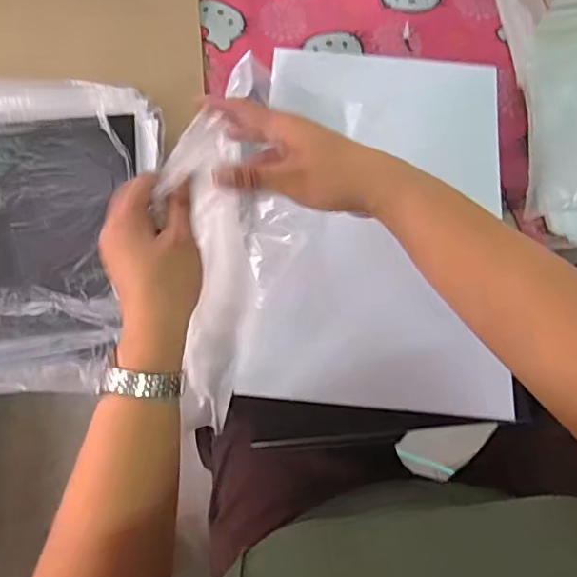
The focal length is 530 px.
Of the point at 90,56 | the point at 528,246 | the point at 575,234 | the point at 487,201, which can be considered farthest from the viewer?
the point at 90,56

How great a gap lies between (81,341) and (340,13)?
514 millimetres

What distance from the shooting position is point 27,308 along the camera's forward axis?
0.52 metres

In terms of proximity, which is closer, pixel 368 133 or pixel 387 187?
pixel 387 187

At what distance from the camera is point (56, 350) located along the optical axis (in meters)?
0.53

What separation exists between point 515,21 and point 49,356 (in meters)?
0.66

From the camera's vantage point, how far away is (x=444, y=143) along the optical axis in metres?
0.56

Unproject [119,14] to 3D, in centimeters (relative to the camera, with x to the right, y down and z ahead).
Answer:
(-26.5, -43.2, 79.8)

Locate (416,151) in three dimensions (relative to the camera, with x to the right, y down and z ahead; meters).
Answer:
(0.138, -0.149, 0.563)

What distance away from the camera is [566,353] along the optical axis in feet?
1.12

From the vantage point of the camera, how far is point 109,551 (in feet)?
1.18

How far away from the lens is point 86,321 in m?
0.53

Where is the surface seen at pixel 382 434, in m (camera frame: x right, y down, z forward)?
(0.095, 0.144, 0.554)

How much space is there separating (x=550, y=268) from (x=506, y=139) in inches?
13.31

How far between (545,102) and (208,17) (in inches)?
16.73

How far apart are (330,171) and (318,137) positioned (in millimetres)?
27

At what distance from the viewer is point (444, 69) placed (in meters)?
0.54

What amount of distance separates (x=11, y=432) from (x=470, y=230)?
1124 millimetres

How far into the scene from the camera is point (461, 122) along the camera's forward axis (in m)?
0.55

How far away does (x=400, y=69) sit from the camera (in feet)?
1.79

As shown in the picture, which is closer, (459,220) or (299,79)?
(459,220)

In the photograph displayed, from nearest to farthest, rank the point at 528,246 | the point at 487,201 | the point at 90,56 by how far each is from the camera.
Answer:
1. the point at 528,246
2. the point at 487,201
3. the point at 90,56

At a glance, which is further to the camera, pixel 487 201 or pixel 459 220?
pixel 487 201
